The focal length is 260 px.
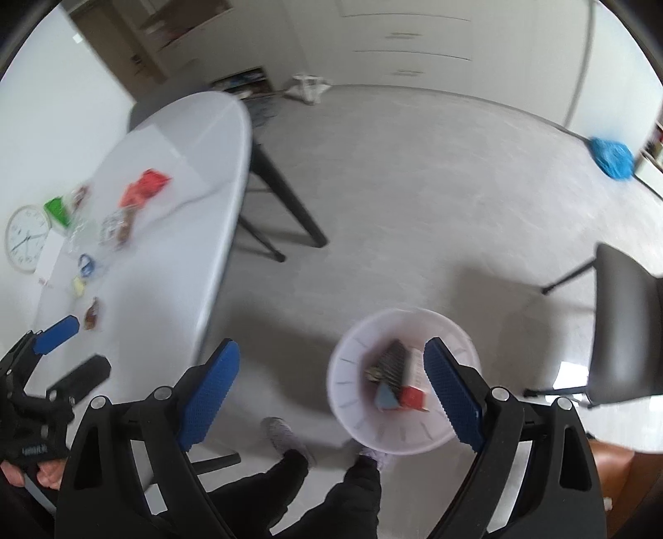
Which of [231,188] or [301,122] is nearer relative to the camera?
[231,188]

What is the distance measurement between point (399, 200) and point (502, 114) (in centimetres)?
112.5

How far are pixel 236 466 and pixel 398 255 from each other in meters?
1.162

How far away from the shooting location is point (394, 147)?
1247mm

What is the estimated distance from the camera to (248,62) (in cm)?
151.7

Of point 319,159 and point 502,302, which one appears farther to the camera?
point 319,159

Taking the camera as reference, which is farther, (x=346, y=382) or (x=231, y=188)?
(x=346, y=382)

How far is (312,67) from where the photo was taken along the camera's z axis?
1.487 m

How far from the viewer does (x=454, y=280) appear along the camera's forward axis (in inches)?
36.02

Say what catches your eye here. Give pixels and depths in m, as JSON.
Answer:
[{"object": "white bin", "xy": [352, 398], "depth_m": 0.466}]

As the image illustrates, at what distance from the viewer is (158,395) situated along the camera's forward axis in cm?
6.6

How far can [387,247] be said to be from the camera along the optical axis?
1037 mm

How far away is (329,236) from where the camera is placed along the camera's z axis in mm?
1125

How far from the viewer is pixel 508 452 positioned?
0.043m

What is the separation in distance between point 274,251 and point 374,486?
3.116 feet

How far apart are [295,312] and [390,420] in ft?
2.081

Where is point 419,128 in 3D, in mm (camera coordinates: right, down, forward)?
(518, -849, 1269)

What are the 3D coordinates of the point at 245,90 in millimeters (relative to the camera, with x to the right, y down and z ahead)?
(-826, -1751, 1899)
